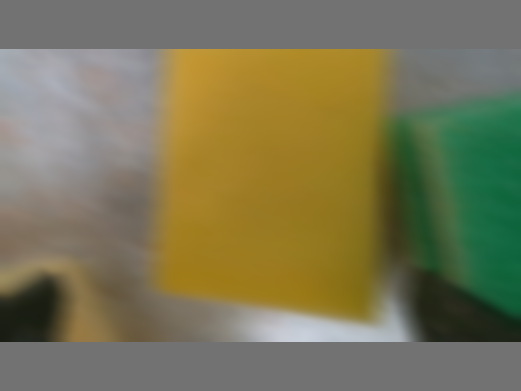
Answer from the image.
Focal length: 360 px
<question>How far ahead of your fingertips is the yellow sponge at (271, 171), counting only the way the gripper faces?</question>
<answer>2.7 cm along the approach axis.</answer>
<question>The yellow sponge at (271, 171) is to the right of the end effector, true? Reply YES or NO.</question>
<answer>YES</answer>
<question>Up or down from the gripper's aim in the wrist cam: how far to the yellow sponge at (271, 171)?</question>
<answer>Moving 2.1 cm up aligns it.</answer>
